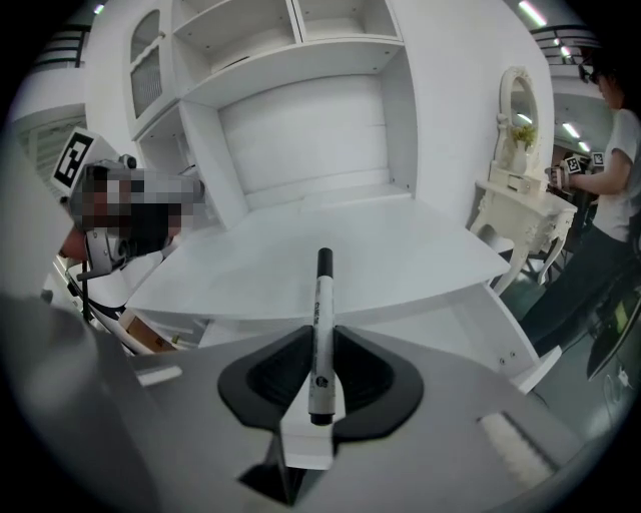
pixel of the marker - (x=324, y=322)
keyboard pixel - no keyboard in this image
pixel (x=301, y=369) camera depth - 8.4 cm
